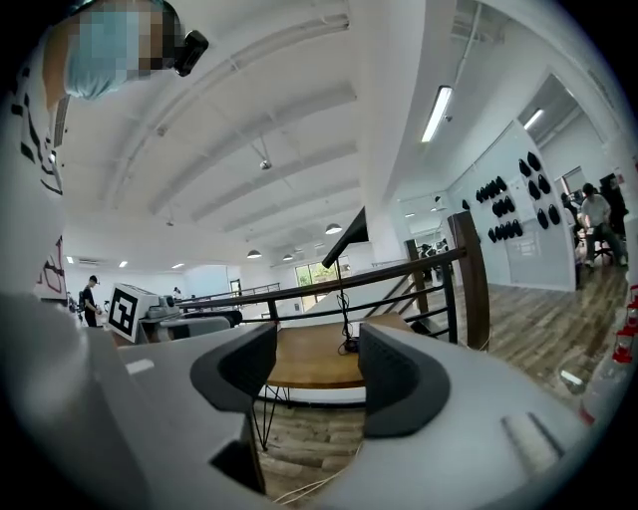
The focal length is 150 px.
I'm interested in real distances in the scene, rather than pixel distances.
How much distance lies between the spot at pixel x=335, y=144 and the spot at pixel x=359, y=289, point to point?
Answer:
About 10.4 ft.
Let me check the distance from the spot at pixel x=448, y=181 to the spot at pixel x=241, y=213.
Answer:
About 20.5 ft.
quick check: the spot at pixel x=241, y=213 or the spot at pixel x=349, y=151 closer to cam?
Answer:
The spot at pixel x=349, y=151.
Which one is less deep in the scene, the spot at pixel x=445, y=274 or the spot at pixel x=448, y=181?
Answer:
The spot at pixel x=445, y=274.
